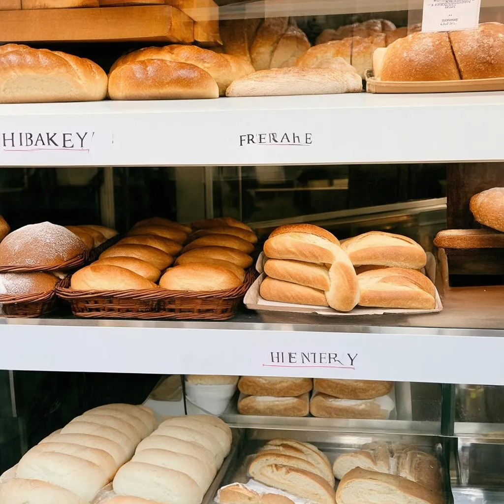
Q1. Sanity check: how long is the golden brown bread loaf at (108,278) really? Tell me briefly.
A1. around 0.16 meters

Q2. Compute the depth of the golden brown bread loaf at (108,278) in camera coordinates. Answer in a sentence.
A2. The camera is 1.67 meters from the golden brown bread loaf at (108,278).

Q3. What would a ruler say the white paper liner is, lengthwise? Answer in a sentence.
A3. It measures roughly 0.36 meters.

Q4. What's the overall length of the oval bread roll at (179,448)? Tell me briefly.
A4. 0.15 meters, roughly.

Q5. Which of the two, the round bread loaf at (161,81) or the bread loaf at (384,251), is bigger when measured along its longest axis? Tell me briefly.
A5. The round bread loaf, I'd say.

